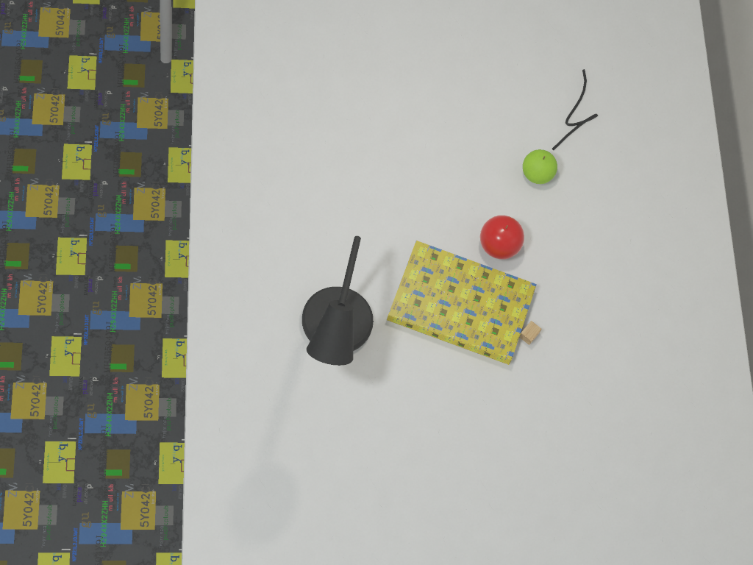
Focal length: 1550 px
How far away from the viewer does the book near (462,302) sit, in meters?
2.87
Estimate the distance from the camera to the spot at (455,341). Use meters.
2.84
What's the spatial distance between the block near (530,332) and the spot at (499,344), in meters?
0.07
